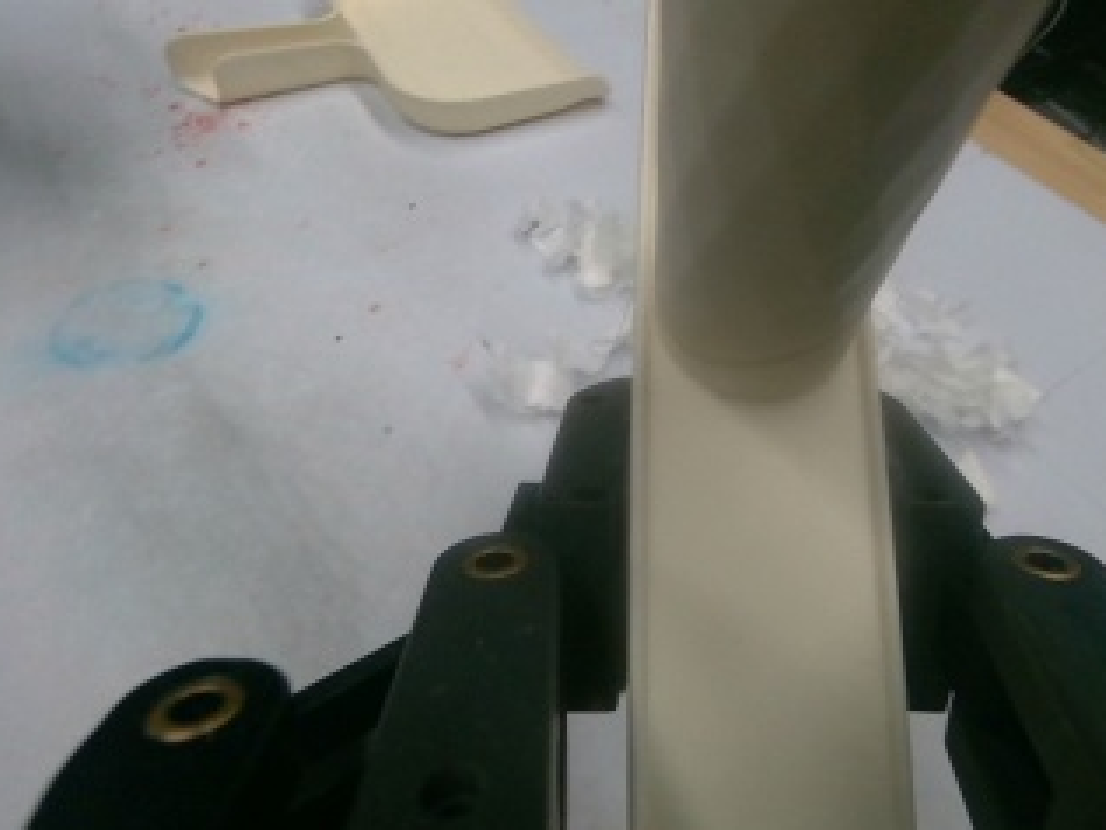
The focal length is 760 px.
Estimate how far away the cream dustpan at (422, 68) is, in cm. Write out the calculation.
True span ≈ 19.9 cm
Edge pixels: (173, 68), (582, 68)
Span in the image = 582 − 173 = 409 px
Depth = focal length × true span / span in the image = 760 × 19.9 / 409 = 37.0 cm
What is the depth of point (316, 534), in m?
0.23
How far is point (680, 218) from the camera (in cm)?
7.5
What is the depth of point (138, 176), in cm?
32.0
